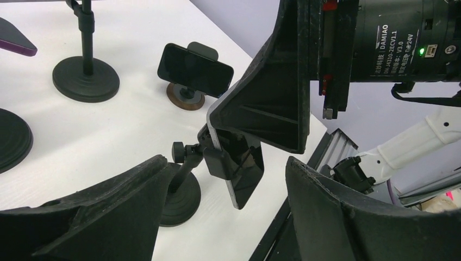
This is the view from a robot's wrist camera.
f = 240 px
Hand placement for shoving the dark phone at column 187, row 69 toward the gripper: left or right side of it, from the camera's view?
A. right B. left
B
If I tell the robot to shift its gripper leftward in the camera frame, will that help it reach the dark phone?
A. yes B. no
A
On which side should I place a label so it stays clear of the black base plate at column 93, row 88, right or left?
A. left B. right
B
